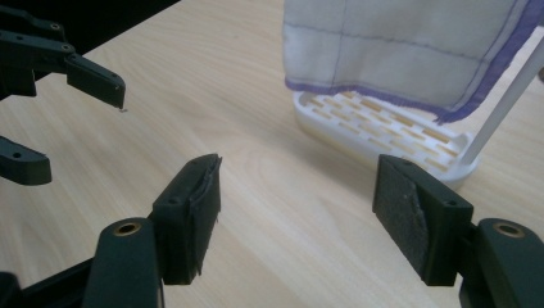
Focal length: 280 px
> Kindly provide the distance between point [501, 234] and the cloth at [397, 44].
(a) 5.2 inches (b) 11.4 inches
(a)
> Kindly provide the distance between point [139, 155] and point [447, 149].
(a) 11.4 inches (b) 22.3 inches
(a)
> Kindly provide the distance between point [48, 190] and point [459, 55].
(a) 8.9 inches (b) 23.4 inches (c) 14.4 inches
(c)
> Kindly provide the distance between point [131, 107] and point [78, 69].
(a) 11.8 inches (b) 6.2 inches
(b)
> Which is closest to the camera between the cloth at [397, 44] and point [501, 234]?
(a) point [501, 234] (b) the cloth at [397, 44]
(a)
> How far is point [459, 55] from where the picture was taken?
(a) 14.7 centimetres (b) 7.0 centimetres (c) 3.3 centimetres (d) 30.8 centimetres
(a)
